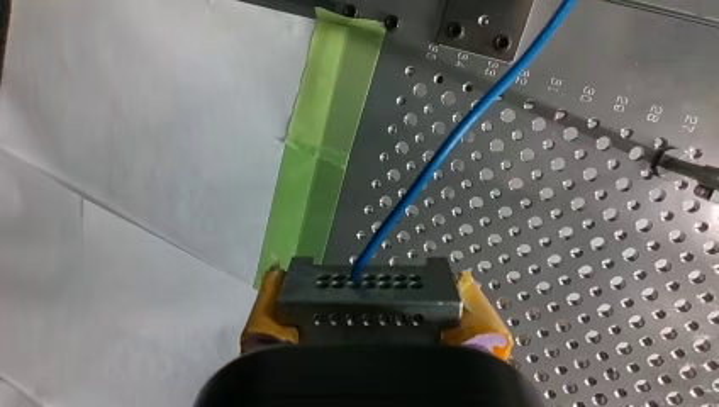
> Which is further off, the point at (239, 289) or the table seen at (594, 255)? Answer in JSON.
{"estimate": "point at (239, 289)"}
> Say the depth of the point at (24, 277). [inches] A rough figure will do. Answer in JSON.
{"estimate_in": 20}
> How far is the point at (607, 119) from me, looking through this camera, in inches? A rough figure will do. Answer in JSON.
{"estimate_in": 12}
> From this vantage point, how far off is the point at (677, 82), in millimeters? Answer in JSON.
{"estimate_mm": 299}
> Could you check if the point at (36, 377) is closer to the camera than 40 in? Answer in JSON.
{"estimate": true}
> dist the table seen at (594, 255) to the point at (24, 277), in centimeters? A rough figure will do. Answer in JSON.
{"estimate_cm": 51}
